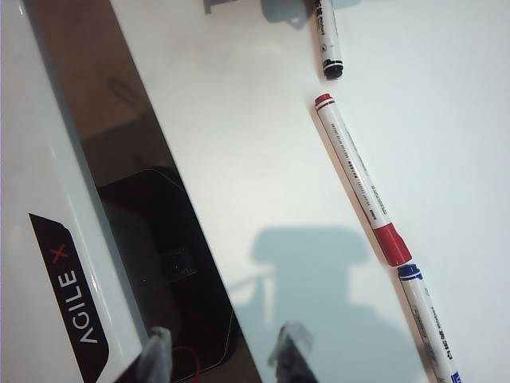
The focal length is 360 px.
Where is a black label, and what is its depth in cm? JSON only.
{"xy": [64, 303], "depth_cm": 28.8}
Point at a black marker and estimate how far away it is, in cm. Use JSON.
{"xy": [328, 40], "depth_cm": 30.2}
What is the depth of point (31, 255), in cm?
29.5
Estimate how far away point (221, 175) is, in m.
0.300
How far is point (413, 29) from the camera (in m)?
0.309
